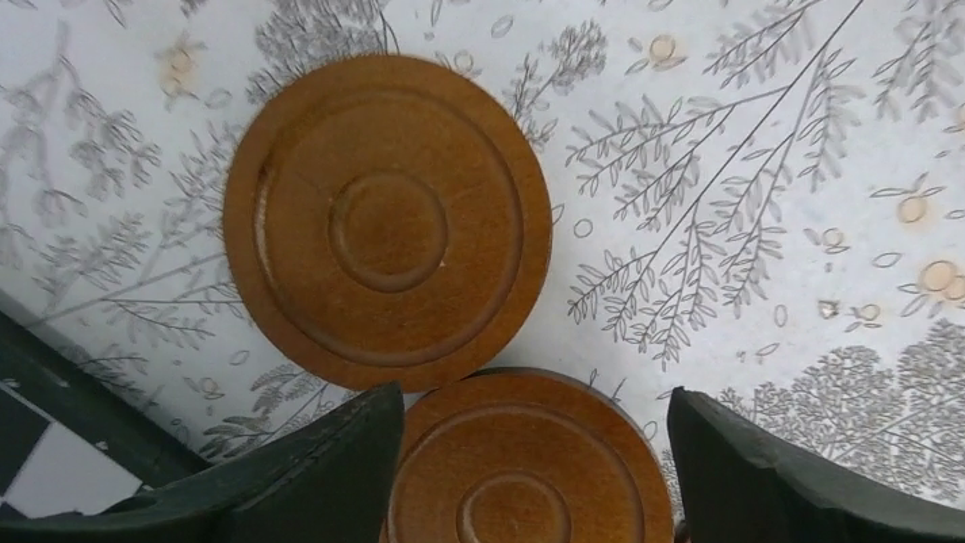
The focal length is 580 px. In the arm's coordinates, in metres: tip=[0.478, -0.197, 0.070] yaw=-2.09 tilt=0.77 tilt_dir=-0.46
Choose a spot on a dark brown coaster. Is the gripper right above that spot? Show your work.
Dark brown coaster: at (387, 226)
Going straight down, the gripper lands at: (545, 373)
Error right in the image ≈ -0.052 m
Error up in the image ≈ 0.049 m
Image right, in the arm's axes = (cos(yaw), sin(yaw)) = (cos(-2.09), sin(-2.09)) = (-0.496, -0.868)
Image up, in the arm's axes = (-sin(yaw), cos(yaw)) = (0.868, -0.496)
Move = error right * image right + error up * image up = -0.052 * (-0.496, -0.868) + 0.049 * (0.868, -0.496) = (0.068, 0.021) m
Goal = tip + move = (0.478, -0.197) + (0.068, 0.021) = (0.546, -0.176) m
Length of the move = sqrt(0.068^2 + 0.021^2) = 0.071 m
Lined up (within 0.02 m)? 0.071 >= 0.02, so no
